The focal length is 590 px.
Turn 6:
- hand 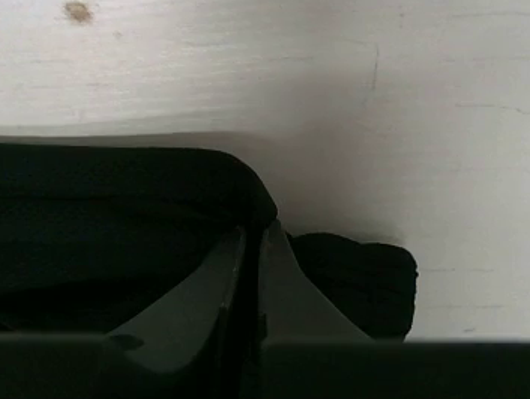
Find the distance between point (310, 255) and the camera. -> Roughly 16.6 centimeters.
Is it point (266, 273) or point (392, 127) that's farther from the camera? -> Point (392, 127).
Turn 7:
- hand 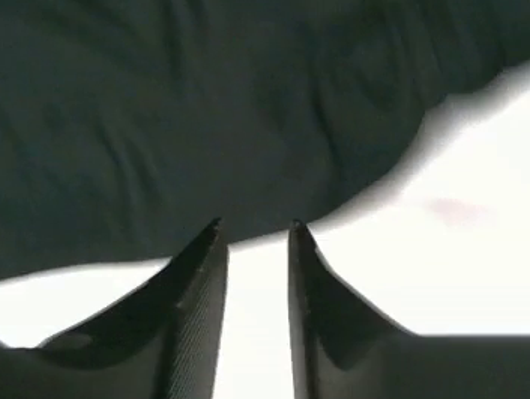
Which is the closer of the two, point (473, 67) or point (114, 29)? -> Point (473, 67).
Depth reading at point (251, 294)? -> Roughly 29.0 centimeters.
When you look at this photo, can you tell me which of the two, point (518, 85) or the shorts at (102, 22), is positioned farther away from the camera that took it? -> The shorts at (102, 22).
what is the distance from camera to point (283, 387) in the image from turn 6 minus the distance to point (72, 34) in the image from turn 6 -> Roughly -11.4 centimeters.
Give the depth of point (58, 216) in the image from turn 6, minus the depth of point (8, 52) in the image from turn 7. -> -12.0 centimeters.
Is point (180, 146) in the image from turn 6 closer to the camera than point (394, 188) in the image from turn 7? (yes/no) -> Yes.
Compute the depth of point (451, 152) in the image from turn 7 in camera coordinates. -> Roughly 22.3 centimeters.
